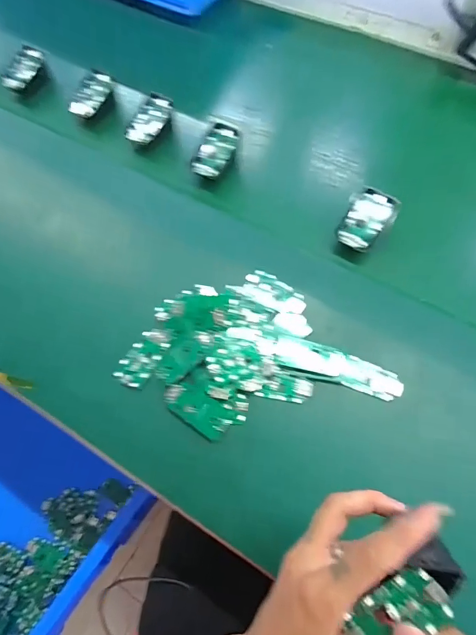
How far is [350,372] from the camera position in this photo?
39.3 centimetres

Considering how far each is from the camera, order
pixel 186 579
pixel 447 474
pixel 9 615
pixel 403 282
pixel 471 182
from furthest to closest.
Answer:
pixel 403 282 → pixel 471 182 → pixel 9 615 → pixel 186 579 → pixel 447 474

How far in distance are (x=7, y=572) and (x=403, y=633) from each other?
696 millimetres

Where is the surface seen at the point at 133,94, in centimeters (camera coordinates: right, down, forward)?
(-14.7, -31.2, 57.3)

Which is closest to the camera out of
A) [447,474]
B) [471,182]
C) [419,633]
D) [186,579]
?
[419,633]

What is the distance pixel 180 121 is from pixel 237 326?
0.319m

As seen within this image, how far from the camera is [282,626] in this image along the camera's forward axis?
236 mm

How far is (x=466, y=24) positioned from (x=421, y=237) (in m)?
0.408

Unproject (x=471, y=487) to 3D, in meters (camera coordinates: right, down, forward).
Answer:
(0.207, 0.151, 0.355)

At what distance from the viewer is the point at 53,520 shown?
0.706 meters

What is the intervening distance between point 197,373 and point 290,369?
0.092 metres

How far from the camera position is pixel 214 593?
454 millimetres

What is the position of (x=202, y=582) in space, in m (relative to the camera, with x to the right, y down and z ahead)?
(-0.041, 0.312, 0.464)

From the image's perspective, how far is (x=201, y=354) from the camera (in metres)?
0.402

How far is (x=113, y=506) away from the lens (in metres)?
0.698

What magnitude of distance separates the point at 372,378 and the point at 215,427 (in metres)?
0.158

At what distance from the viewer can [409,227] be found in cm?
87.8

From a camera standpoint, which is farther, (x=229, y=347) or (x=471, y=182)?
(x=471, y=182)

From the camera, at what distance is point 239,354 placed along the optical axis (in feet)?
1.303

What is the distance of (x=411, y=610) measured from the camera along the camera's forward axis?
22.6 cm

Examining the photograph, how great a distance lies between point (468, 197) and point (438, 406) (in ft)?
1.842

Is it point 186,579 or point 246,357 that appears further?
point 186,579

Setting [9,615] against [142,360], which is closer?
[142,360]
